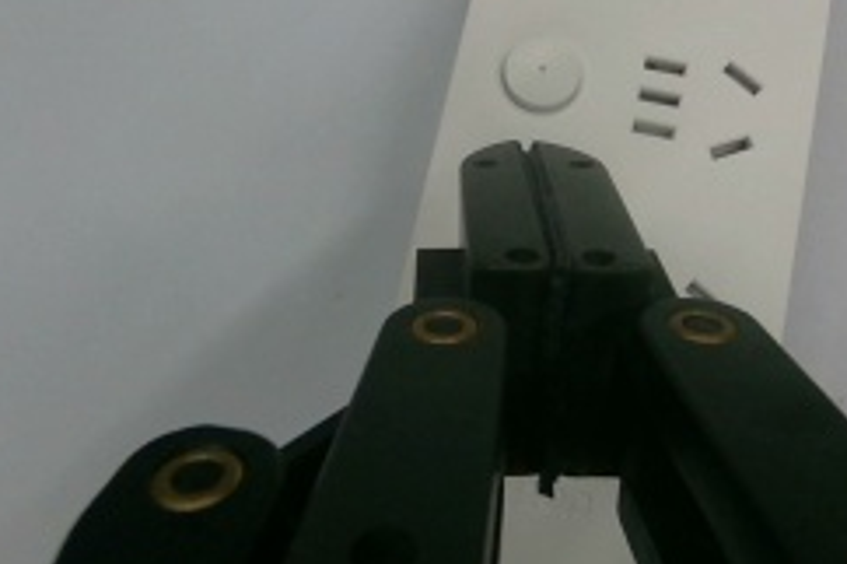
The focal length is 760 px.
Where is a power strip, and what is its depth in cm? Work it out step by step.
Location: (638, 57)
Edges: (469, 15), (816, 79)
Apparent size = sqrt((816 - 469)^2 + (79 - 15)^2) = 353 px
True size: about 6.6 cm
Distance from the camera = focal length * true size / apparent size = 760 * 6.6 / 353 = 14.2 cm
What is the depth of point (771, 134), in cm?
13.9
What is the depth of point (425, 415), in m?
0.064
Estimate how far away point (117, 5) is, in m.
0.185
